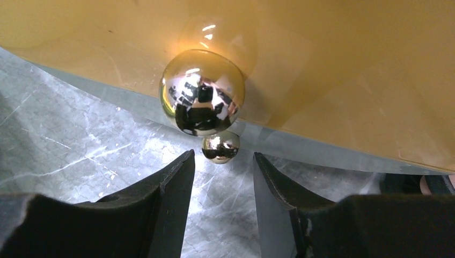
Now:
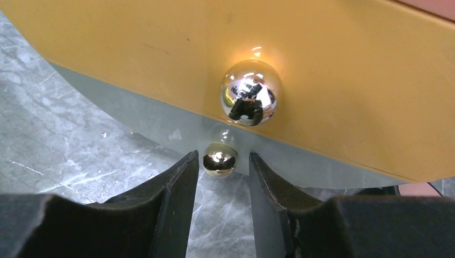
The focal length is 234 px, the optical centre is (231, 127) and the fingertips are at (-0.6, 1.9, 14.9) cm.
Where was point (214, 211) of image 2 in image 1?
[226, 182]
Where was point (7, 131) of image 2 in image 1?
[38, 109]
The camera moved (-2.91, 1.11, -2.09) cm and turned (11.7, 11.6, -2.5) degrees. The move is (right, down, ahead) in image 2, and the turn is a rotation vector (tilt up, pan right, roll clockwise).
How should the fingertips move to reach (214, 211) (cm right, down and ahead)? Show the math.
Same point in image 1: (226, 182)
Lens distortion: small
With the camera's turn undone = (226, 182) rotated by (-11.7, -11.6, 2.5) degrees = (172, 237)
Disparity in x = 172 − 214 = -42 px
Pixels from centre = 172 − 231 = -59 px
Depth = (focal length × move right − pixels from centre × move ahead) ÷ disparity = (234 × (-2.91) − (-59) × (-2.09)) ÷ (-42) = (-680.94 − 123.31) ÷ (-42) = -804.25 ÷ (-42) = 19.1 cm
Right of the camera = (x − centre x) × depth ÷ focal length = (214 − 231) × 19.1 ÷ 234 = -1.4 cm
Down from the camera = (y − centre y) × depth ÷ focal length = (211 − 127) × 19.1 ÷ 234 = 6.9 cm
Offset = (right, down, depth) − fingertips = (-1.4, 6.9, 19.1) − (-0.6, 1.9, 14.9) = (-0.8, 5.0, 4.2) cm
Between the fingers? no
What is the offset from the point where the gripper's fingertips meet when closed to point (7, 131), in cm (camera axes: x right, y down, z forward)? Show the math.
Same point in image 1: (38, 109)
Lens distortion: small
With the camera's turn undone = (38, 109) rotated by (-11.7, -11.6, 2.5) degrees = (-59, 147)
Disparity in x = -59 − 7 = -66 px
Pixels from centre = -59 − 231 = -290 px
Depth = (focal length × move right − pixels from centre × move ahead) ÷ disparity = (234 × (-2.91) − (-290) × (-2.09)) ÷ (-66) = (-680.94 − 606.1) ÷ (-66) = -1287.04 ÷ (-66) = 19.5 cm
Right of the camera ≈ -19.0 cm
Down from the camera ≈ 0.3 cm
Offset = (right, down, depth) − fingertips = (-19.0, 0.3, 19.5) − (-0.6, 1.9, 14.9) = (-18.4, -1.6, 4.6) cm
Between the fingers? no
